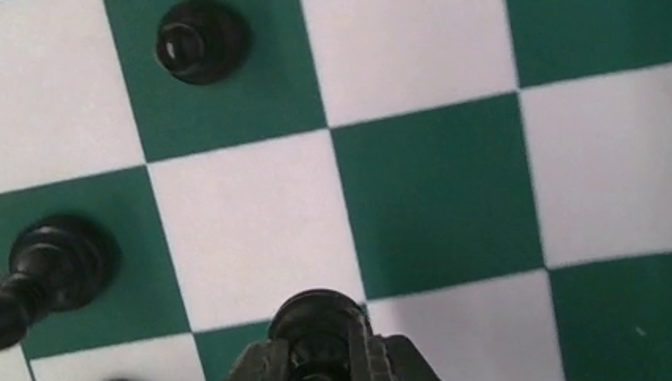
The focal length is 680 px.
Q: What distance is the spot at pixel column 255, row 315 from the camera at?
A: 0.143 meters.
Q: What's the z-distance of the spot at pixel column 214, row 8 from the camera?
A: 0.122 meters.
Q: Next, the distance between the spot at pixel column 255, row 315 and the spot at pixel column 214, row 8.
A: 0.063 meters.
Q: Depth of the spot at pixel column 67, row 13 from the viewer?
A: 0.126 meters.
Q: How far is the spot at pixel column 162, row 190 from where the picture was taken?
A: 0.136 meters.
